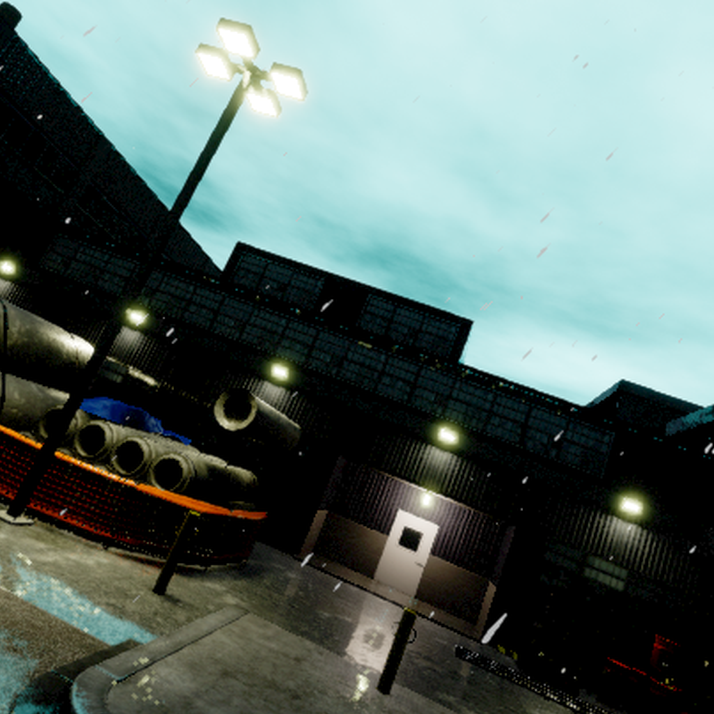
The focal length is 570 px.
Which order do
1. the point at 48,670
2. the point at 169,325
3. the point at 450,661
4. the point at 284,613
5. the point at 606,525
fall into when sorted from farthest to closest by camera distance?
the point at 169,325 > the point at 606,525 > the point at 450,661 > the point at 284,613 > the point at 48,670

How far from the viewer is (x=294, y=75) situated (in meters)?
11.5

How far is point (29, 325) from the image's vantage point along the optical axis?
1602 centimetres

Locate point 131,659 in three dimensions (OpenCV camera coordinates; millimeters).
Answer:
(-2440, 3276, 6330)

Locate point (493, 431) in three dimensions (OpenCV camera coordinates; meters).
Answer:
(4.50, 2.42, 18.68)

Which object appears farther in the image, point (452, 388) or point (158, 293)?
point (158, 293)

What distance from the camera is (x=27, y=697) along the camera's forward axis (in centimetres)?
531

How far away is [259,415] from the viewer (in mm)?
14538

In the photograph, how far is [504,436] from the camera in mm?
18594

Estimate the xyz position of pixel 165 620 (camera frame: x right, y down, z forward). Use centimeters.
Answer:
(-275, 379, 837)

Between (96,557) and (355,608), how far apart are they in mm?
6832

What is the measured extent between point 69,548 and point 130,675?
15.2ft

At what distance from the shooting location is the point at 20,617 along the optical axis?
696 cm

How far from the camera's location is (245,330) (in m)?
20.8

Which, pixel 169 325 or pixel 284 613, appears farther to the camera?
pixel 169 325

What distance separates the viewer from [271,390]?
19866 millimetres

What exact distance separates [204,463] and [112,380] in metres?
8.08

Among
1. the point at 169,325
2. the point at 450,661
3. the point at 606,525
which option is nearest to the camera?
the point at 450,661

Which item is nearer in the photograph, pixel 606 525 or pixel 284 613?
pixel 284 613

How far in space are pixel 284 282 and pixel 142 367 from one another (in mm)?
6914

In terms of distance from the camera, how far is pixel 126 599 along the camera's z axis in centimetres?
858

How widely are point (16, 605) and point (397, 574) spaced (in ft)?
47.0

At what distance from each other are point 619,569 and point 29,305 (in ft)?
74.3
